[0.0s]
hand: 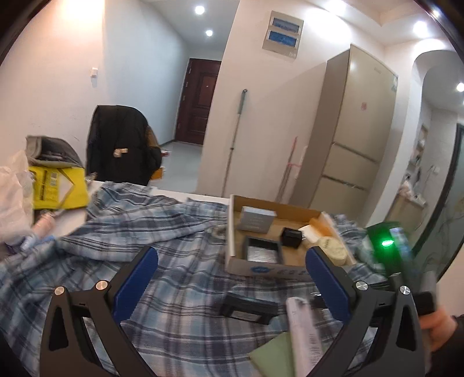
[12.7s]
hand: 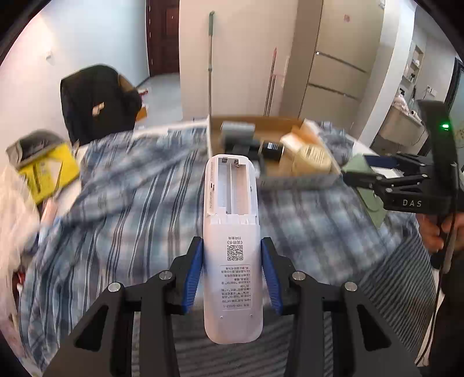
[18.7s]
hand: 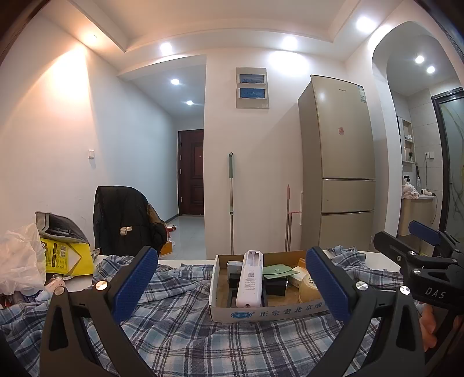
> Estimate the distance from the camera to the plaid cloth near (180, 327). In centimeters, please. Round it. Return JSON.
{"answer_cm": 21}
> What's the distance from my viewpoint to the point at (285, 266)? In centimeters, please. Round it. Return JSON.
{"answer_cm": 37}
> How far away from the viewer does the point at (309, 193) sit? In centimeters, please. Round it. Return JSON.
{"answer_cm": 142}
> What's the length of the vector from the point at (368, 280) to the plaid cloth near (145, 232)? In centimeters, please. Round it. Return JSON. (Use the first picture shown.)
{"answer_cm": 45}
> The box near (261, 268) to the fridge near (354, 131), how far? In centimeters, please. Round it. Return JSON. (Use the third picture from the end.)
{"answer_cm": 124}
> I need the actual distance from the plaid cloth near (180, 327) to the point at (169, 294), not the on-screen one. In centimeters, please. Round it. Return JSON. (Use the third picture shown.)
{"answer_cm": 10}
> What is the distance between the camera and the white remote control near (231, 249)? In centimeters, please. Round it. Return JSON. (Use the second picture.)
{"answer_cm": 11}
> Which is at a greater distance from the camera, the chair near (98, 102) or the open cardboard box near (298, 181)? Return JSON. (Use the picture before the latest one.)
{"answer": "chair"}
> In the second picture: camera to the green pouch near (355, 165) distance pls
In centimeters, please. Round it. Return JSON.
{"answer_cm": 20}
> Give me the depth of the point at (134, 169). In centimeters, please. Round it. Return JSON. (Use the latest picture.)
{"answer_cm": 245}
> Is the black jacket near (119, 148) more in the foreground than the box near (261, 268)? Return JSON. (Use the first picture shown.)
{"answer": false}
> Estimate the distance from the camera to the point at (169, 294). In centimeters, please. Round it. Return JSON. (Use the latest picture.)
{"answer_cm": 30}
